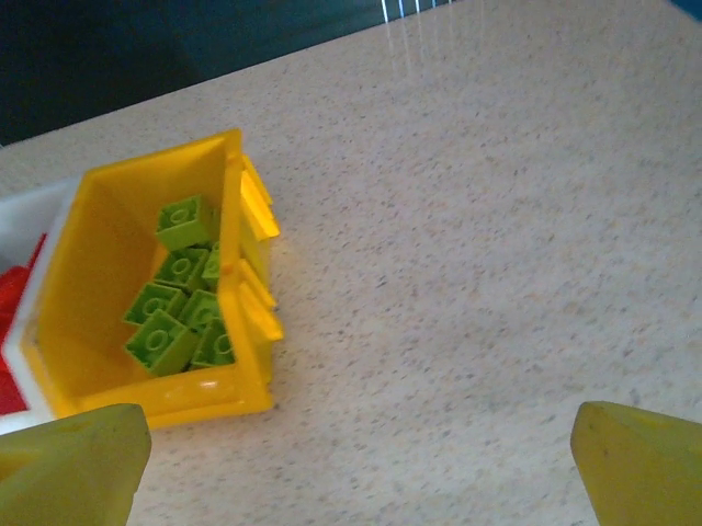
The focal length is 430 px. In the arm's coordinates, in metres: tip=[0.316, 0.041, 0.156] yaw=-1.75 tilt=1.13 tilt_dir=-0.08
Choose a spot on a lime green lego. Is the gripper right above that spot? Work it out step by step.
Lime green lego: pixel (161, 345)
Where the gripper would land: (423, 520)
Gap right in the image ≈ -0.140 m
Gap up in the image ≈ 0.089 m
Image right, in the arm's axes = (cos(yaw), sin(yaw)) = (cos(-1.75), sin(-1.75)) = (-0.178, -0.984)
Image up, in the arm's axes = (-sin(yaw), cos(yaw)) = (0.984, -0.178)
Move = gap right × image right + gap up × image up = -0.140 × (-0.178, -0.984) + 0.089 × (0.984, -0.178) = (0.112, 0.122) m
Goal = tip + move = (0.316, 0.041) + (0.112, 0.122) = (0.428, 0.163) m
Length of the move = √(0.112² + 0.122²) = 0.166 m
Lined up (within 0.02 m)? 0.166 ≥ 0.02, so no
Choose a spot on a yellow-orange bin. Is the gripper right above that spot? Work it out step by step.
Yellow-orange bin: pixel (108, 254)
Where the gripper would land: (423, 520)
Gap right in the image ≈ -0.195 m
Gap up in the image ≈ 0.159 m
Image right, in the arm's axes = (cos(yaw), sin(yaw)) = (cos(-1.75), sin(-1.75)) = (-0.178, -0.984)
Image up, in the arm's axes = (-sin(yaw), cos(yaw)) = (0.984, -0.178)
Move = gap right × image right + gap up × image up = -0.195 × (-0.178, -0.984) + 0.159 × (0.984, -0.178) = (0.191, 0.164) m
Goal = tip + move = (0.316, 0.041) + (0.191, 0.164) = (0.507, 0.205) m
Length of the move = √(0.191² + 0.164²) = 0.252 m
Lined up (within 0.02 m)? 0.252 ≥ 0.02, so no
